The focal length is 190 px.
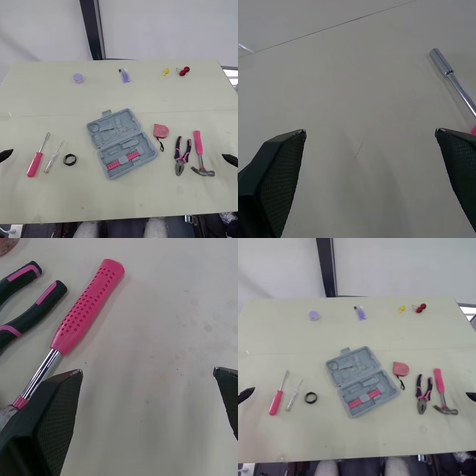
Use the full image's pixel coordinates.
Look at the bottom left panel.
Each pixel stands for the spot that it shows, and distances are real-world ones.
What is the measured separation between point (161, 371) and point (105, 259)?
0.132m

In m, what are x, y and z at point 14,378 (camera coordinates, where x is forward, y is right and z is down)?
(0.168, -0.087, 0.019)

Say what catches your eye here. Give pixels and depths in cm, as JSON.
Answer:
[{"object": "hammer", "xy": [77, 312], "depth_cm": 17.3}]

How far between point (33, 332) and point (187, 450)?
163mm

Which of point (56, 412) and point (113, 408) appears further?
point (113, 408)

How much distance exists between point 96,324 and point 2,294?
9.2cm

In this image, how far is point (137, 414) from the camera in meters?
0.152

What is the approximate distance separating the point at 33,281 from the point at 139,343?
0.415ft

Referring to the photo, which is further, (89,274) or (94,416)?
(89,274)

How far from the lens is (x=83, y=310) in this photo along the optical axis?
174 millimetres

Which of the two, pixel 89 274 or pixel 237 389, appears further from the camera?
pixel 89 274

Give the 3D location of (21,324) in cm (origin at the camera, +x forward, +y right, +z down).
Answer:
(17.4, -8.5, -2.8)

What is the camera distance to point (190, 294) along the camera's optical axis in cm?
18.6

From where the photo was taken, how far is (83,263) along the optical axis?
20.4 cm

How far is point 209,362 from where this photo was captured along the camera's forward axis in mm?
163

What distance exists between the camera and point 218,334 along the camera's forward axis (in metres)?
0.171

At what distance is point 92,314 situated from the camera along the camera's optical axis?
0.175m

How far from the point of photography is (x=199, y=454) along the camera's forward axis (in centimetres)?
13.8
